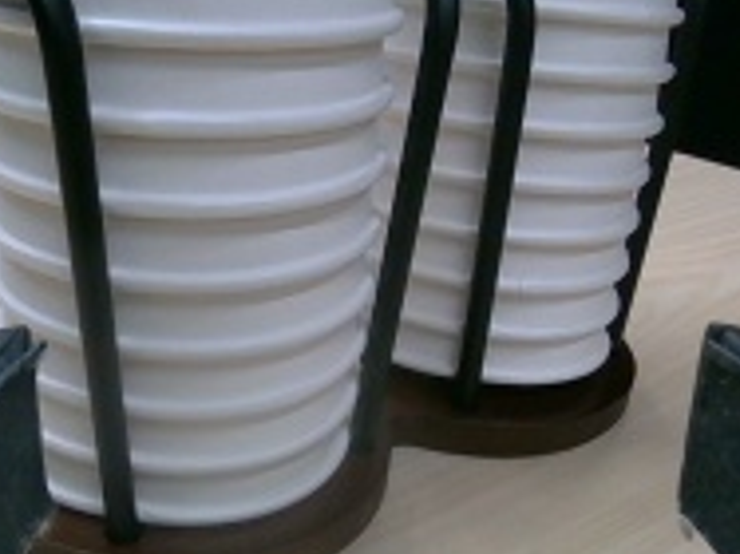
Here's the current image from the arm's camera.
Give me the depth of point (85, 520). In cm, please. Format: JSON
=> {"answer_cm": 17.6}
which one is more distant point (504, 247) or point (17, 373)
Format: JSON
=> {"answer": "point (504, 247)"}
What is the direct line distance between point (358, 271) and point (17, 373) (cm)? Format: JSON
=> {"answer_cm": 10.1}
